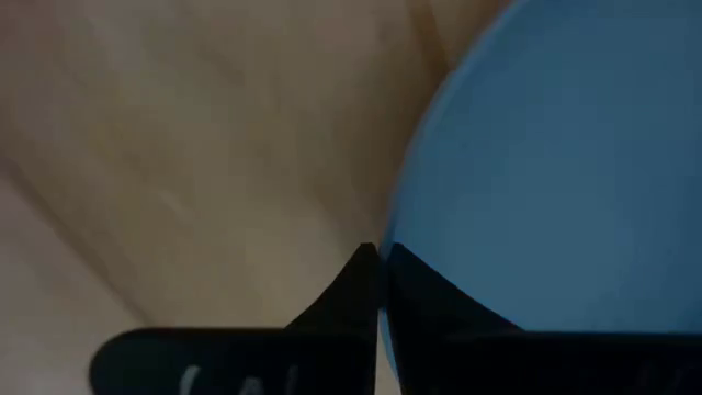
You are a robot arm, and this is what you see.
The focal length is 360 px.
Which is closest to the camera between point 137,267 and point 618,193?
point 137,267
Work out how far point 453,59 is from the camera's viewpoint. Use centimeters.
12.9 cm
how about point 613,248, is it farther than 6.6 cm from the camera
Yes or no?
yes
Need to know if point 320,291 is further from the camera than point 127,284. Yes or no?
yes
Camera-to-point 627,77 range in centimeters?
12.7 cm
Distance, point 613,248 to point 127,284 in centimeters?
19.4 cm
